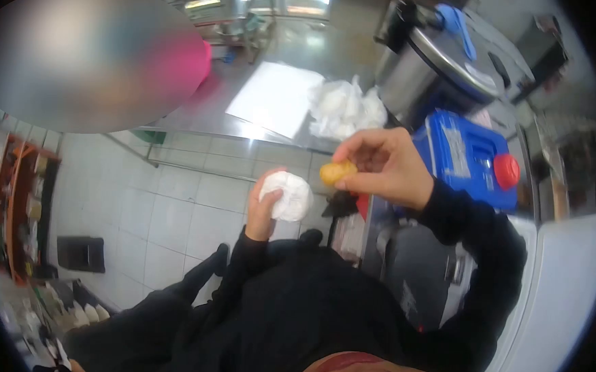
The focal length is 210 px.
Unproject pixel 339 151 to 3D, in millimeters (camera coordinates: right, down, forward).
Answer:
(42, -34, 206)

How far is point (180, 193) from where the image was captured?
1.422 meters

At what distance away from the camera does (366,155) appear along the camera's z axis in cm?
22.6

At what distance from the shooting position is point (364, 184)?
7.50 inches

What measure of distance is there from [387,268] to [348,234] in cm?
72.0

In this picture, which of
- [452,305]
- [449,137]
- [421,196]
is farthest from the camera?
[449,137]

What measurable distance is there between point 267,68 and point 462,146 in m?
0.695

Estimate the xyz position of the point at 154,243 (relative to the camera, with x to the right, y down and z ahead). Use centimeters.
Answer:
(-114.7, 46.5, 134.3)

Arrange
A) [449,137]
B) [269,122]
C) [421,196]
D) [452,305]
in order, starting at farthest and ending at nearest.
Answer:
[269,122]
[449,137]
[452,305]
[421,196]

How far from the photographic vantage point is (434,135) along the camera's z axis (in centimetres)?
37.2

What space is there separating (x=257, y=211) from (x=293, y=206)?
0.061 meters

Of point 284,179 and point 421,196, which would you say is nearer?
point 421,196

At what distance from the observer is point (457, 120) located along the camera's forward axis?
0.365 m

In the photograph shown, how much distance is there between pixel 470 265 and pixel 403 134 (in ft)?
0.796

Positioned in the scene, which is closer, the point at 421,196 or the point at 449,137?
the point at 421,196

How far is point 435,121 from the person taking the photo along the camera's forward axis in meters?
0.374

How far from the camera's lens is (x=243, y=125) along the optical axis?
65.9 centimetres

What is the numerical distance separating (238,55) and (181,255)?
1.369 meters

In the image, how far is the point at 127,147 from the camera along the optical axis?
1.266 meters

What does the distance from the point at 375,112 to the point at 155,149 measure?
1.660 m

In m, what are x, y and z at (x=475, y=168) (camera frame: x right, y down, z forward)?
(0.392, -0.038, 0.335)

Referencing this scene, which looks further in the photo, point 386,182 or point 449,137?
point 449,137

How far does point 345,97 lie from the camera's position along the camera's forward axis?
58.0cm
